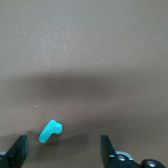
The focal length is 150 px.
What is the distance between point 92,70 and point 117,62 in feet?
0.093

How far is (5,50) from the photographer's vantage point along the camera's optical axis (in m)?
0.142

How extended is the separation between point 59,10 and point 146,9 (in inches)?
3.53

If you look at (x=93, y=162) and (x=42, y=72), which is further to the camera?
(x=93, y=162)

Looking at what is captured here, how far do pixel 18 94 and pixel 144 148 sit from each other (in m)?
0.159

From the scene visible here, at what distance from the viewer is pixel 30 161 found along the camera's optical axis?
6.34 inches

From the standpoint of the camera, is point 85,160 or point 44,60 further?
point 85,160

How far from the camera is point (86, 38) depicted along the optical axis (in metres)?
0.151

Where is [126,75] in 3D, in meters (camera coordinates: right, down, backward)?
(0.046, -0.009, -0.162)

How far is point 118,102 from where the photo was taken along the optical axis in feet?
0.541

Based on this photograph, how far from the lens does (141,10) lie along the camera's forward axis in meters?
0.154

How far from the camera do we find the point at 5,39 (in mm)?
140

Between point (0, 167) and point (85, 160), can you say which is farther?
point (85, 160)

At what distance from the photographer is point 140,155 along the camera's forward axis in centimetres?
17.7

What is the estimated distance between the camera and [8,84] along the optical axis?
0.147 m

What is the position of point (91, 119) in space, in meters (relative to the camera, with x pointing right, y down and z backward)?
(0.009, 0.040, -0.163)

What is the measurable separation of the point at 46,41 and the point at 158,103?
14.2 centimetres

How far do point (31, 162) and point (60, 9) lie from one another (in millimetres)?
169

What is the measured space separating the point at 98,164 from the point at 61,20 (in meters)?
0.166

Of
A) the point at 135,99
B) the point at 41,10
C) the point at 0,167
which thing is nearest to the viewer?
the point at 0,167

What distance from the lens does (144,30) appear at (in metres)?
0.157

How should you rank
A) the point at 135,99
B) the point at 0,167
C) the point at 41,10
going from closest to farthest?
the point at 0,167 < the point at 41,10 < the point at 135,99

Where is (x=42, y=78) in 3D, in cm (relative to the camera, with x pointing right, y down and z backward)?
(-4.4, -0.6, -15.0)
